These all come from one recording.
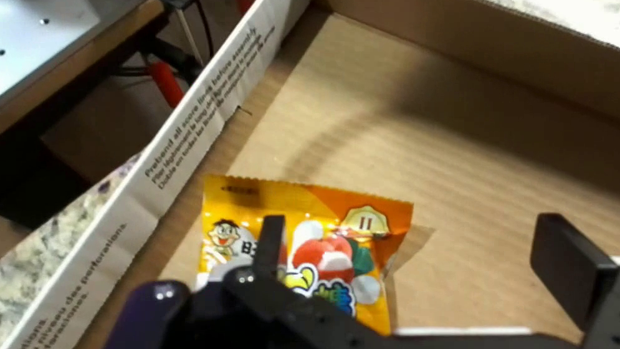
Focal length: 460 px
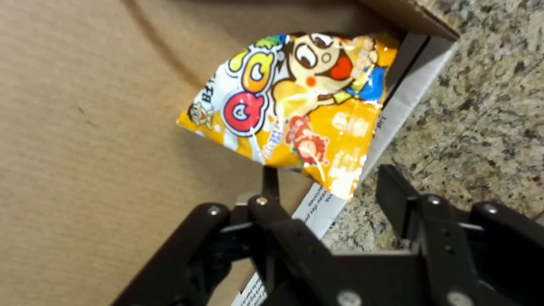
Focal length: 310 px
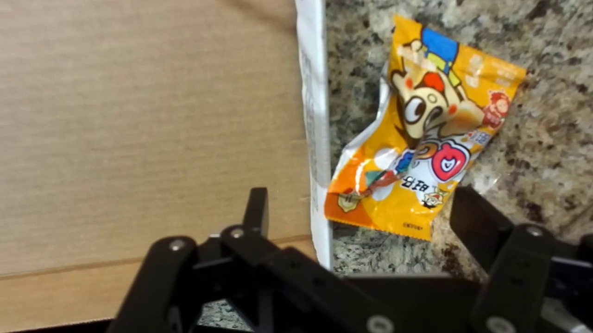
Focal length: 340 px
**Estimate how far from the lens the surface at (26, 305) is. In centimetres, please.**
25.5cm

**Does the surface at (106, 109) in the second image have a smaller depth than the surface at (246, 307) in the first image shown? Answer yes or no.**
No

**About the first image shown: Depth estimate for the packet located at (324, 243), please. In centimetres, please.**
18.8cm

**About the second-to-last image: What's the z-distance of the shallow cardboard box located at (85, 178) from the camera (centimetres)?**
18.8cm

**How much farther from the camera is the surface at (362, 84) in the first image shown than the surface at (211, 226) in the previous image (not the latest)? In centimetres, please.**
14.2cm

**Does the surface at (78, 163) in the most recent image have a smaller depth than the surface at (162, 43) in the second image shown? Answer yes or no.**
No

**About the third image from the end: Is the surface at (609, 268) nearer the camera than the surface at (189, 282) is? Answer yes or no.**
Yes

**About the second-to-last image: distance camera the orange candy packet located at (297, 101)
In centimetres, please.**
13.9cm

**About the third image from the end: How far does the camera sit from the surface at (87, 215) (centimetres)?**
23.1cm

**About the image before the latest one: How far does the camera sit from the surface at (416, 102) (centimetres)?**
16.4cm

